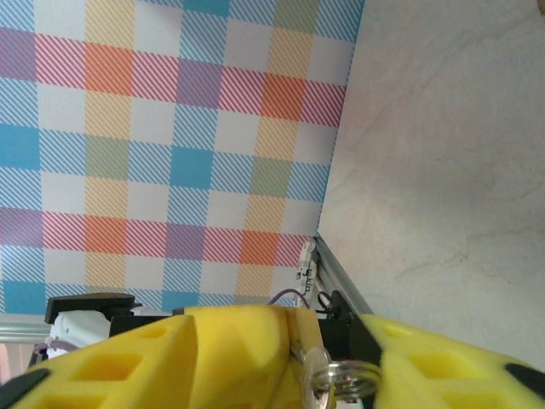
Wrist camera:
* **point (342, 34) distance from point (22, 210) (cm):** 77
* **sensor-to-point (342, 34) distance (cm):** 69
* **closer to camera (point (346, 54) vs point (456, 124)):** point (456, 124)
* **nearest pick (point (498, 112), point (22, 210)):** point (498, 112)
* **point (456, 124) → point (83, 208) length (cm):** 71
